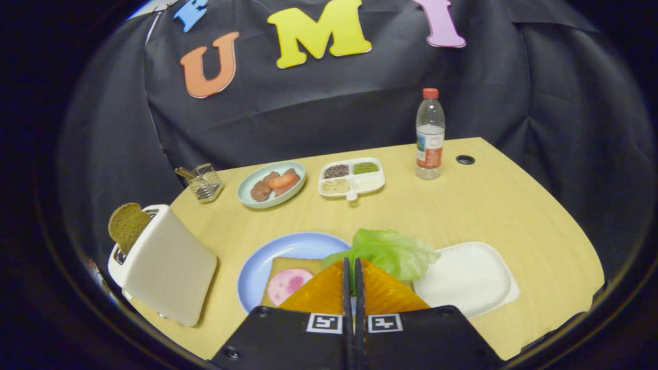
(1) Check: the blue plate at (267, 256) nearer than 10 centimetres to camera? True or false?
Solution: false
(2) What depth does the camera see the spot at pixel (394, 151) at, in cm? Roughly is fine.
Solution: 60 centimetres
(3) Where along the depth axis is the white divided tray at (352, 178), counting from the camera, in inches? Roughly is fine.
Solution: 19 inches
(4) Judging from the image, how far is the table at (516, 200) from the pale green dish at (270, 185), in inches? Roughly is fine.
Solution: 24 inches
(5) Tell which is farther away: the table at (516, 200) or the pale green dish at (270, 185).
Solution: the pale green dish
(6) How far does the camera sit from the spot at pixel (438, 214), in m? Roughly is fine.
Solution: 0.33 metres
